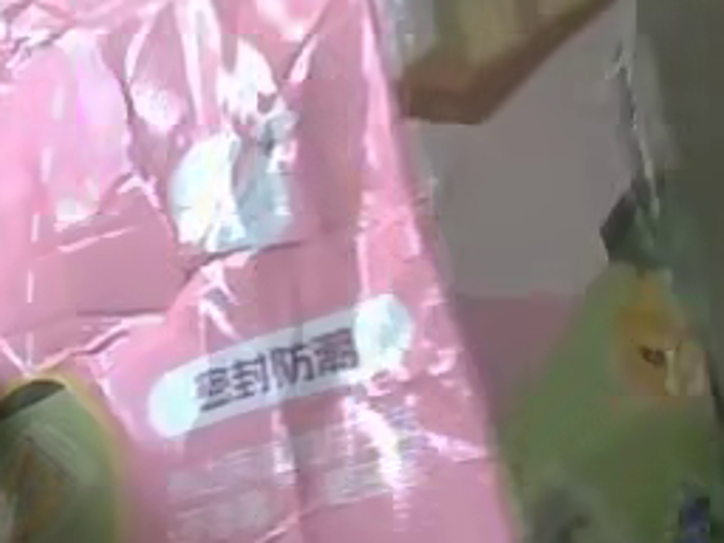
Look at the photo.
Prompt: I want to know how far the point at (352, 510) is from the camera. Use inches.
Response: Approx. 2.9 inches.

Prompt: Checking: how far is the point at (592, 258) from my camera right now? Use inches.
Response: Approx. 3.1 inches.

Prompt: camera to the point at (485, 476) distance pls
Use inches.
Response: Approx. 2.8 inches.

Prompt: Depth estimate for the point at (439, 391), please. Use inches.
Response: Approx. 2.8 inches.

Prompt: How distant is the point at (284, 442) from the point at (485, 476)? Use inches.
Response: Approx. 0.6 inches.

